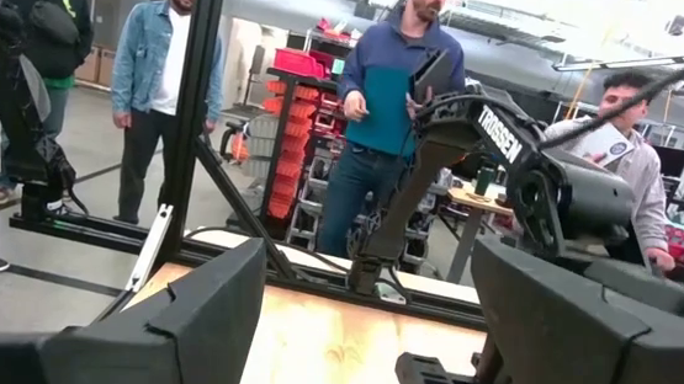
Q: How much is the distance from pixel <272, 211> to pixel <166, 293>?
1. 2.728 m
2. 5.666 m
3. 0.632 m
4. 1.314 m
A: 1. 2.728 m
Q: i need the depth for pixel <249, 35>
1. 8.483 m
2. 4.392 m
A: 2. 4.392 m
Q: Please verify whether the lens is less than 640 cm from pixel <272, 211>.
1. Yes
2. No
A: 1. Yes
